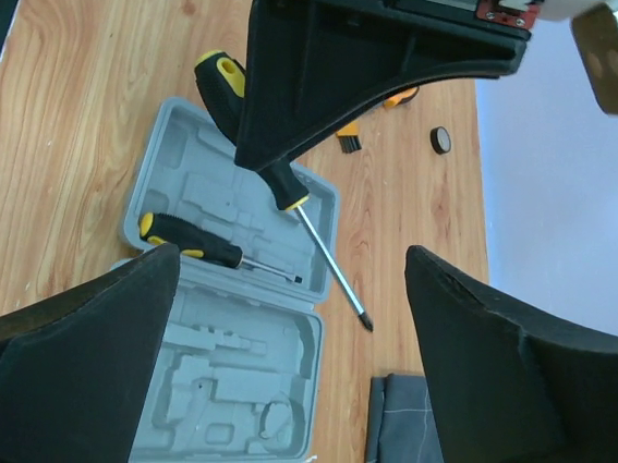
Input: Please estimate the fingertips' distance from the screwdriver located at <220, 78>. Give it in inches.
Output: My estimate: 3.7 in.
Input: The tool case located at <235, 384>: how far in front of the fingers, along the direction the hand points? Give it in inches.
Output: That'd be 0.7 in.
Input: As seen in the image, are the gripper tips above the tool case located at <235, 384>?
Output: Yes.
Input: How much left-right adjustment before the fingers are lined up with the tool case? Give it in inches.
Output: It's 1.9 in to the left.
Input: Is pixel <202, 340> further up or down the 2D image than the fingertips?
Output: In the 2D image, pixel <202, 340> appears further down.
